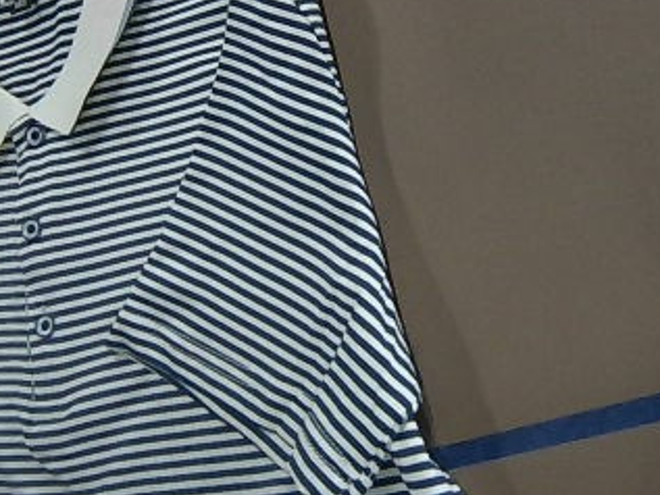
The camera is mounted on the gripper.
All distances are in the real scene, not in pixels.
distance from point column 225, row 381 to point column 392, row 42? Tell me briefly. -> ~17.1 centimeters
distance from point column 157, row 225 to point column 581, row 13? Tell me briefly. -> ~23.0 centimeters
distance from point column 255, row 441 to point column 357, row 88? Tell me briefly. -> ~16.3 centimeters
